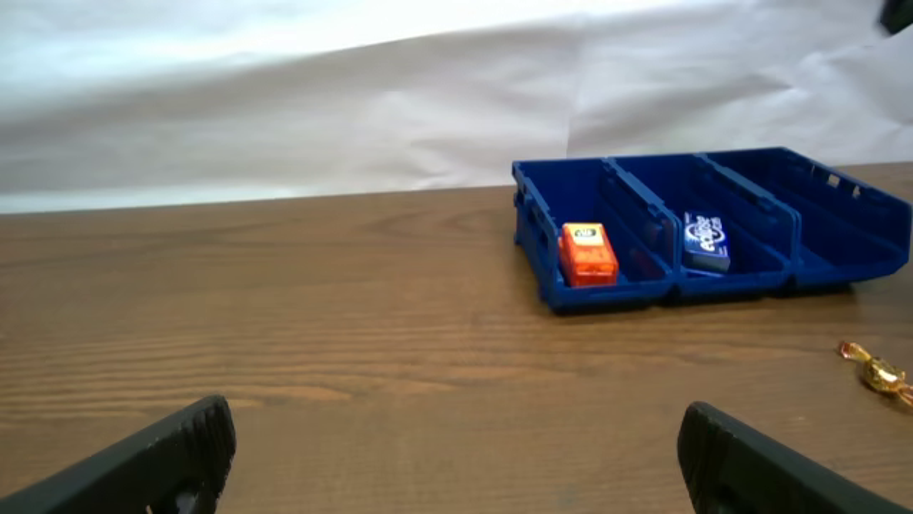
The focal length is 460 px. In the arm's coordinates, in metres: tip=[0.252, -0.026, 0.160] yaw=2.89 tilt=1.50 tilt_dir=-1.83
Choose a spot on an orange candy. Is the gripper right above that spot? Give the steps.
Orange candy: at (585, 247)
Spot straight below the gripper: below the picture
Gap right in the picture ≈ 0.099 m
Gap up in the picture ≈ 0.282 m
Picture right, in the arm's axes = (cos(yaw), sin(yaw)) = (cos(2.89), sin(2.89)) = (-0.969, 0.249)
Picture up, in the arm's axes = (-sin(yaw), cos(yaw)) = (-0.249, -0.969)
Move = gap right * picture right + gap up * picture up = 0.099 * (-0.969, 0.249) + 0.282 * (-0.249, -0.969) = (-0.166, -0.249) m
New position = tip + move = (0.252, -0.026) + (-0.166, -0.249) = (0.086, -0.275) m
Distance to move = sqrt((-0.166)^2 + (-0.249)^2) = 0.299 m
Lined up (within 0.02 m)? 0.299 >= 0.02, so no
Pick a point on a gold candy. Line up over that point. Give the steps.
Gold candy: at (882, 376)
Spot straight below the gripper: below the picture
Gap right in the picture ≈ 0.280 m
Gap up in the picture ≈ 0.177 m
Picture right, in the arm's axes = (cos(yaw), sin(yaw)) = (cos(2.89), sin(2.89)) = (-0.969, 0.249)
Picture up, in the arm's axes = (-sin(yaw), cos(yaw)) = (-0.249, -0.969)
Move = gap right * picture right + gap up * picture up = 0.280 * (-0.969, 0.249) + 0.177 * (-0.249, -0.969) = (-0.315, -0.102) m
New position = tip + move = (0.252, -0.026) + (-0.315, -0.102) = (-0.063, -0.128) m
Distance to move = sqrt((-0.315)^2 + (-0.102)^2) = 0.331 m
Already lined up (within 0.02 m)? 0.331 >= 0.02, so no
